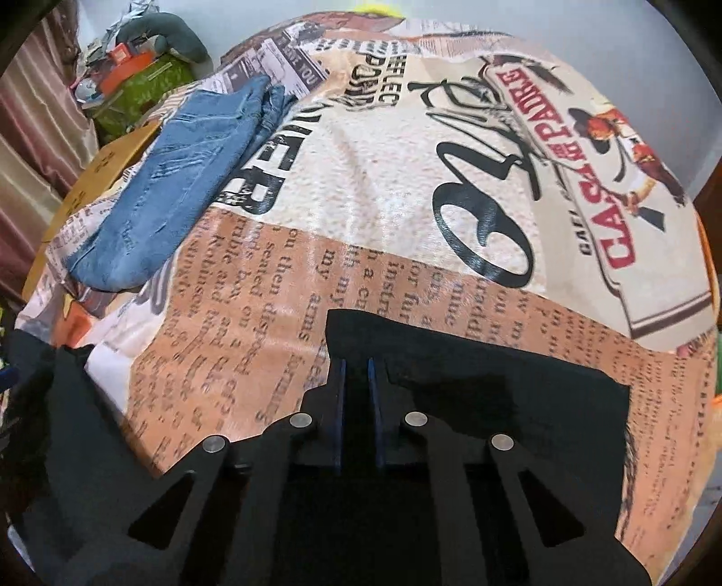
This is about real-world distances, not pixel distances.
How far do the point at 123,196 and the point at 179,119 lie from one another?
0.129 m

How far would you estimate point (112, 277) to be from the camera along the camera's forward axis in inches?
7.87

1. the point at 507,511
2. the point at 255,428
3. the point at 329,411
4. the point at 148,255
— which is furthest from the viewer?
the point at 148,255

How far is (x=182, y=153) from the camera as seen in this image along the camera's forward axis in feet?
0.835

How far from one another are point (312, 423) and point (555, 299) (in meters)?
0.127

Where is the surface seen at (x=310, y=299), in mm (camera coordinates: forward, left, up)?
(133, 20, 0)

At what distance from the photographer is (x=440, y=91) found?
0.223m

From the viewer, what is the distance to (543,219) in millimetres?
123

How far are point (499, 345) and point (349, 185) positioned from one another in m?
0.111

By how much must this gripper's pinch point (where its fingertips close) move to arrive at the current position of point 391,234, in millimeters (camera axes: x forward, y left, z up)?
(4, -18, 68)

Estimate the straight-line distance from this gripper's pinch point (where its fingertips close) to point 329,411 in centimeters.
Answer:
4.7

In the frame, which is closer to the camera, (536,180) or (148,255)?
(536,180)

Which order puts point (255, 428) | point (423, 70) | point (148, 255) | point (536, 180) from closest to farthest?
point (255, 428) → point (536, 180) → point (148, 255) → point (423, 70)

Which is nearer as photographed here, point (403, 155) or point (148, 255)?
point (403, 155)

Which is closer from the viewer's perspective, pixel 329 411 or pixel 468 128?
pixel 329 411

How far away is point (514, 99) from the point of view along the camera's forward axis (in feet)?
0.642

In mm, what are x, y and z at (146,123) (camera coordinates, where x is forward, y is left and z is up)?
(527, 608, 521)

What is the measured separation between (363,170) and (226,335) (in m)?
0.114

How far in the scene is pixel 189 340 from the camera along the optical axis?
0.129 m

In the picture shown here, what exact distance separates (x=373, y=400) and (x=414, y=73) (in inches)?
13.58

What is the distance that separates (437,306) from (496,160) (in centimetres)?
9.6

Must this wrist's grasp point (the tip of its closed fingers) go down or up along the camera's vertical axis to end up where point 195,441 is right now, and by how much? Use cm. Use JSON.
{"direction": "down", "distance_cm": 2.9}

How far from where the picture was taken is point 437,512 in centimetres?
4.4

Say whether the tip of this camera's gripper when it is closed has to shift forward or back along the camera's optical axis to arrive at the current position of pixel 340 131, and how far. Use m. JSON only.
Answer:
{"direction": "forward", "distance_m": 0.022}

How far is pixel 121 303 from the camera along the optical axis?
20.2cm

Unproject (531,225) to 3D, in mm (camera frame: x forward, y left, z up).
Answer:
(122, -94, 39)

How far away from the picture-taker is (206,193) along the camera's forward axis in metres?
0.183
